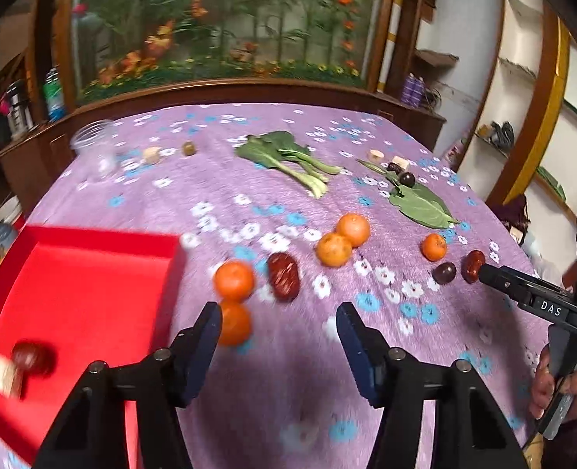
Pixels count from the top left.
Straight-line distance, the surface at <376, 61> to the surface at <326, 379>: 1611 mm.
Along the camera's viewing axis, the surface at <160, 101> is 972 mm out.
From the lens, the surface at <376, 61> is about 1119 mm away.
The 3D distance between the surface at <411, 83> and the surface at <346, 84> comes to 444 mm.
The distance from the camera to the surface at <225, 423> is 119 mm.
